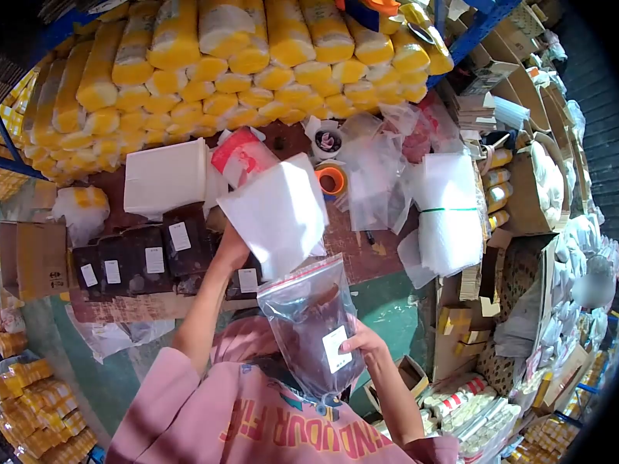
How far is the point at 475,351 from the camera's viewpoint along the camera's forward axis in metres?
1.36

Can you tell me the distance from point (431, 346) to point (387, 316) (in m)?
0.53

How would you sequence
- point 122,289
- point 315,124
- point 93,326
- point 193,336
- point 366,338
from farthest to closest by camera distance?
point 93,326 > point 315,124 > point 122,289 > point 366,338 > point 193,336

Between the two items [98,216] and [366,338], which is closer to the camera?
[366,338]

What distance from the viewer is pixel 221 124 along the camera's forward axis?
608 mm

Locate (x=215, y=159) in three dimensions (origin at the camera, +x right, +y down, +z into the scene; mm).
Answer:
(-283, -222, 660)

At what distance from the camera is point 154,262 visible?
1.745 ft

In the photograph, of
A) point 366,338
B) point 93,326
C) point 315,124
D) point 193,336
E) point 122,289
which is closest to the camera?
point 193,336

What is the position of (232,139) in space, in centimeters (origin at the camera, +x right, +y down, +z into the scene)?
(-22.9, -28.2, 65.9)

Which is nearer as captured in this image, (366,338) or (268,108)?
(366,338)

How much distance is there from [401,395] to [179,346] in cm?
41.3

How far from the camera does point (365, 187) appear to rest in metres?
0.72

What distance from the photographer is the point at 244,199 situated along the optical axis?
0.38 meters

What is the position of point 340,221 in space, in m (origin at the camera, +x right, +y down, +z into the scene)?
(0.096, -0.033, 0.740)

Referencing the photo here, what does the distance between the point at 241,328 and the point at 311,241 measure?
10.61 inches

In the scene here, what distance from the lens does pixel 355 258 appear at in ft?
2.44

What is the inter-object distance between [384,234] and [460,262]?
0.29 meters

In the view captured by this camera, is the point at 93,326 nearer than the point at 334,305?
No

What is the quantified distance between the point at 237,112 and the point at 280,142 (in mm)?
172

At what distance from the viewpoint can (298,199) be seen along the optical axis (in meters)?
0.48

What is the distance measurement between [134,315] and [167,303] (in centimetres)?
15.3

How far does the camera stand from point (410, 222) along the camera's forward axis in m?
0.76

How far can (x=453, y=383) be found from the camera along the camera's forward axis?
137.3 centimetres
